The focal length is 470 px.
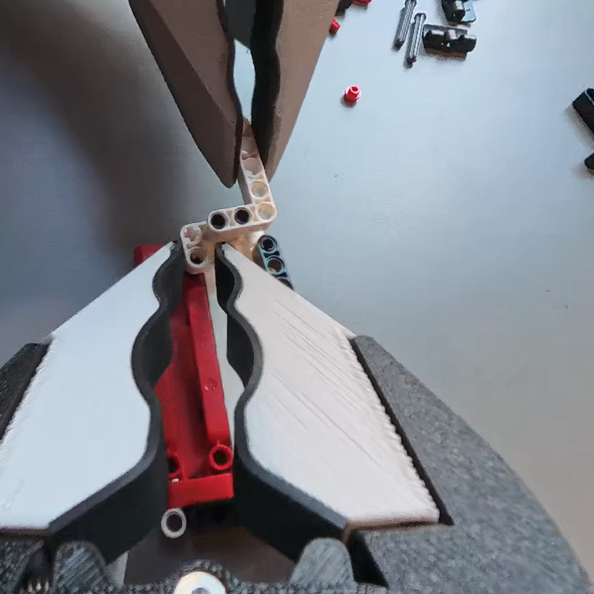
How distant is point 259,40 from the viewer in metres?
0.15

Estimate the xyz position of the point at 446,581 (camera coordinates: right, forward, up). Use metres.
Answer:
(0.017, 0.062, -0.034)

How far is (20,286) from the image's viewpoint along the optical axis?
0.15m

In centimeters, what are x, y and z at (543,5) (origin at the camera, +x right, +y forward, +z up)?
(12.9, 29.7, 16.3)

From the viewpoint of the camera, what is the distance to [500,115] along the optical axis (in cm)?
25.3

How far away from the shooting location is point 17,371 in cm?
7.9

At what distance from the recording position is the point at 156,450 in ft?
0.23

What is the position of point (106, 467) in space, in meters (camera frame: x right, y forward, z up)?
(-0.029, 0.066, -0.025)

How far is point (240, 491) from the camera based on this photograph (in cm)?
7.6

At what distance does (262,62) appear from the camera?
14.9 cm

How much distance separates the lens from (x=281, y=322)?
4.05 inches

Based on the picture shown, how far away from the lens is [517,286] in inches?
8.50
